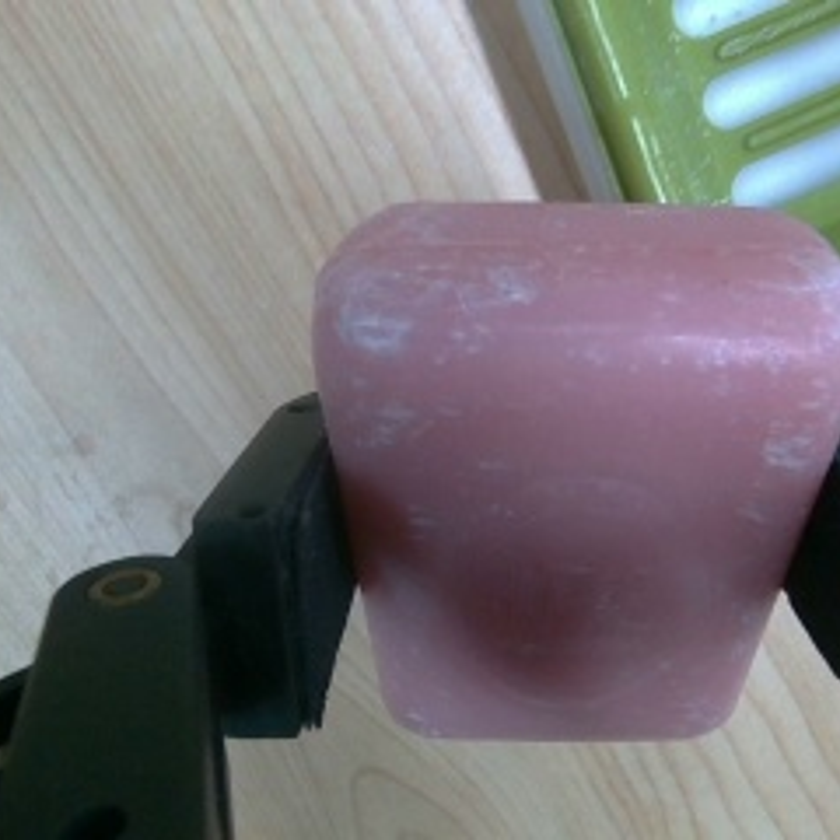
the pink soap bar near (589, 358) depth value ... 6.4 centimeters.
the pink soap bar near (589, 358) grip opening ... 4.6 centimeters.
